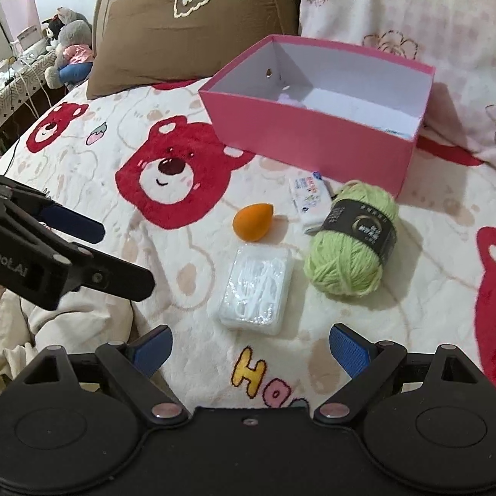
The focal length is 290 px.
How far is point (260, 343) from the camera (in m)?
0.273
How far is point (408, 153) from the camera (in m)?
0.236
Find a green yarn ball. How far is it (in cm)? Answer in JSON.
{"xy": [352, 243], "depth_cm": 23.4}
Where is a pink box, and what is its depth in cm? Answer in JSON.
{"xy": [309, 141], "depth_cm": 31.0}
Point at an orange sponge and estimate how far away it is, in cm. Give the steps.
Pixel: (253, 220)
Edges: (232, 222), (272, 222)
Apparent span = 272 - 232 = 40 px
True span ≈ 4.5 cm
Distance = focal length × true span / apparent span = 290 × 4.5 / 40 = 32.6 cm
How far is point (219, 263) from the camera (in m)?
0.326
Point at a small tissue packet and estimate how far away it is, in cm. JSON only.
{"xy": [309, 199], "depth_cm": 32.5}
